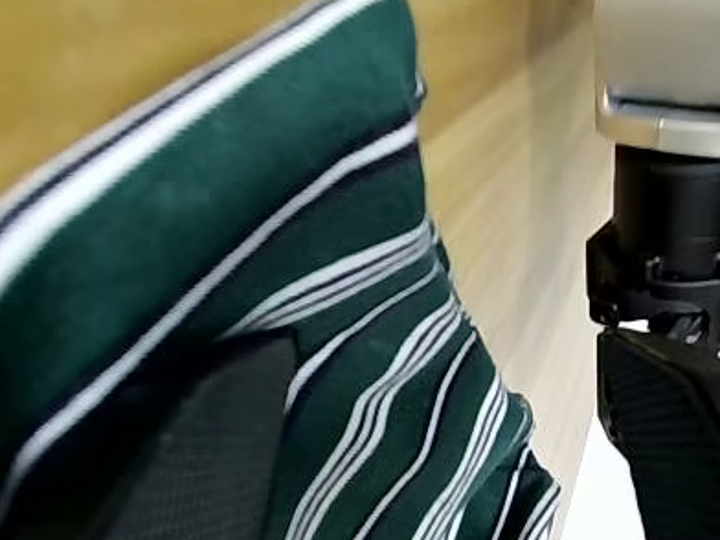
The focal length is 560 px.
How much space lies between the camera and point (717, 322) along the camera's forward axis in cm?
24.2

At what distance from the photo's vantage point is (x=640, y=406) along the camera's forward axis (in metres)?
0.08

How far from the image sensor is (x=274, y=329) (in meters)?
0.10

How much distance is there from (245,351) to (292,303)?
17 mm

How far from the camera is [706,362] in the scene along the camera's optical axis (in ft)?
0.25

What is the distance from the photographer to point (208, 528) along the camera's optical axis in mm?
71

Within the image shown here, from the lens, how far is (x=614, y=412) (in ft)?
0.31

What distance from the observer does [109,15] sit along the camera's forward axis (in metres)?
0.08

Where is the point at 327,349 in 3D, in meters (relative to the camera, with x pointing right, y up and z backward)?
(-0.007, -0.017, -0.116)

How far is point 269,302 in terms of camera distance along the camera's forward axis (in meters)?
0.10

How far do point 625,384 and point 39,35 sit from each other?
0.322ft

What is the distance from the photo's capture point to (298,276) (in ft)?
0.33

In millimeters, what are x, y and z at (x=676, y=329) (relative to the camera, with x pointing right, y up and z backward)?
(143, -27, -244)

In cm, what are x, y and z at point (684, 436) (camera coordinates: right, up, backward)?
(4.2, -2.2, -7.0)
